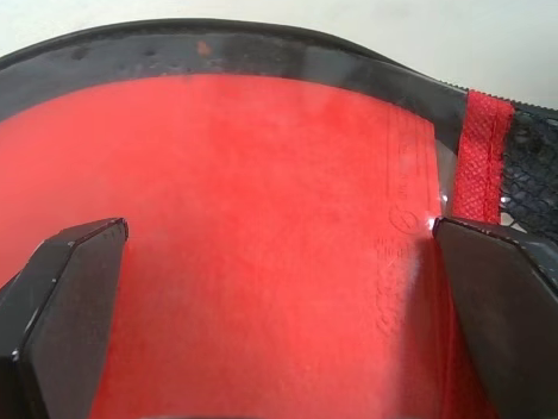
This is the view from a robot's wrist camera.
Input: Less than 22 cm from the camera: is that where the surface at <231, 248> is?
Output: Yes
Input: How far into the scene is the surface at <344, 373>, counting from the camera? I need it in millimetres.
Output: About 93 mm
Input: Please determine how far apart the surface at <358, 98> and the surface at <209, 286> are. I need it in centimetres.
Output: About 6.7 cm
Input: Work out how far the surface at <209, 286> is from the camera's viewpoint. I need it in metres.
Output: About 0.103 m
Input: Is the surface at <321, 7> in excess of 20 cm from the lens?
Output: No
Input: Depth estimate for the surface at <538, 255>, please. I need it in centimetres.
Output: About 7.4 cm
